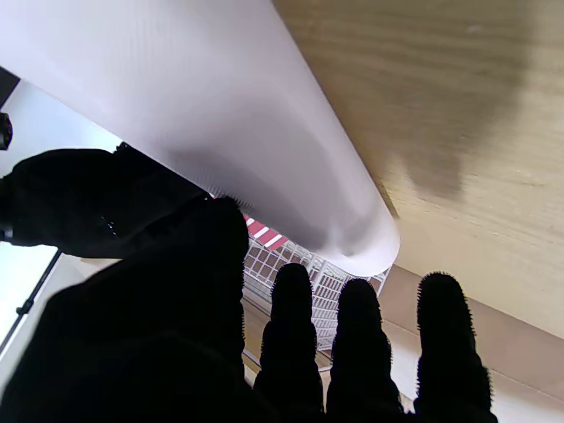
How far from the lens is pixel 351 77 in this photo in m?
0.11

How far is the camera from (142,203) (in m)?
0.21

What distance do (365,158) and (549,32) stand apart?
0.09 m

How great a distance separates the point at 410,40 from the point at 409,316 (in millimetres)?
497

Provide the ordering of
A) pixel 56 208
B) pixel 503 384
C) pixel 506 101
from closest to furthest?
pixel 506 101 → pixel 56 208 → pixel 503 384

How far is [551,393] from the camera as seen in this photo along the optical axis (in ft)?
1.38

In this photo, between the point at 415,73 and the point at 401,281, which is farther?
the point at 401,281

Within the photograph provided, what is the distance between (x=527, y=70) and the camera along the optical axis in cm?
7.4

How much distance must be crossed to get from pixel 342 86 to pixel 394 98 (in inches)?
0.72

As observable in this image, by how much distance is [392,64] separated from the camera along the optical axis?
3.64 inches

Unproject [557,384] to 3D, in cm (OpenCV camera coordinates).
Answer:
(34.7, 22.0, 42.1)

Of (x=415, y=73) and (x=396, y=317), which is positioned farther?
(x=396, y=317)

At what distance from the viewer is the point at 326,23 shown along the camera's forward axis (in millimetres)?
89

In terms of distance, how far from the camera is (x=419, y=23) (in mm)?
76

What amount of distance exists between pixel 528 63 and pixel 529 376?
20.16 inches

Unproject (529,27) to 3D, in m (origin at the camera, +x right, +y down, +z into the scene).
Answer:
(0.048, -0.036, 0.065)

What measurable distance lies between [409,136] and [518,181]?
0.04 meters

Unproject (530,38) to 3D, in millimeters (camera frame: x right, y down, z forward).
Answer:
(50, -35, 67)

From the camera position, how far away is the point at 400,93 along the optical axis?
0.336 feet

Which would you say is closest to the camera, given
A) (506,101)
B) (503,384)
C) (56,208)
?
(506,101)

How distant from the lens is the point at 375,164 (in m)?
0.16

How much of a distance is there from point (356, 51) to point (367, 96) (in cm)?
2.1
